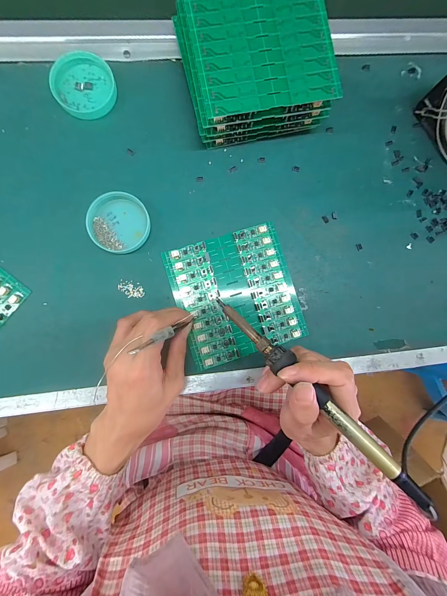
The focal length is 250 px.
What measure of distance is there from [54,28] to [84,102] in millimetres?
106

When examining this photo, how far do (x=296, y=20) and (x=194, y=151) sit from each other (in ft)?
0.499

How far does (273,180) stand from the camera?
11.71 inches

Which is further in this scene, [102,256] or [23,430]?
[23,430]

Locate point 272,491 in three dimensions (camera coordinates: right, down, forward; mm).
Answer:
(52, 208, 269)

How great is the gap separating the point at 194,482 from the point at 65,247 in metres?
0.295

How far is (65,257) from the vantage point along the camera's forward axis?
27.2 centimetres

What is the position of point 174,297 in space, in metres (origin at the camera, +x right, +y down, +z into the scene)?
(-0.055, 0.000, 0.283)

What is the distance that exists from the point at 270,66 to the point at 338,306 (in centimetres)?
25.8

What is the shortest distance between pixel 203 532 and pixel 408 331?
0.302 metres

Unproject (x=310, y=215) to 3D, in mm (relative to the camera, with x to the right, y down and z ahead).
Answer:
(104, -99, 300)

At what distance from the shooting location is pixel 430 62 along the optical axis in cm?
31.0

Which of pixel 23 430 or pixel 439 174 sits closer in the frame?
pixel 439 174

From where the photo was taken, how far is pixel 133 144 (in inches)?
11.35

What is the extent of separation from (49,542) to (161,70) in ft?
1.632

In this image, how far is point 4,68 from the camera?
0.919 feet

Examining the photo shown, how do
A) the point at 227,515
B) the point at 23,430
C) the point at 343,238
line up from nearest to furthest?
the point at 227,515, the point at 343,238, the point at 23,430

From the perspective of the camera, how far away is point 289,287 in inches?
11.56

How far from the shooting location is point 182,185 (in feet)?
0.953

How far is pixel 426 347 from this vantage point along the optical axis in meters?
0.303

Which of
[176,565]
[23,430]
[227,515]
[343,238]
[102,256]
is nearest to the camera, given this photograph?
[176,565]

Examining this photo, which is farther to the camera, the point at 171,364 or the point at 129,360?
the point at 171,364

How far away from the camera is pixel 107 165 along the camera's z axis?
0.928ft
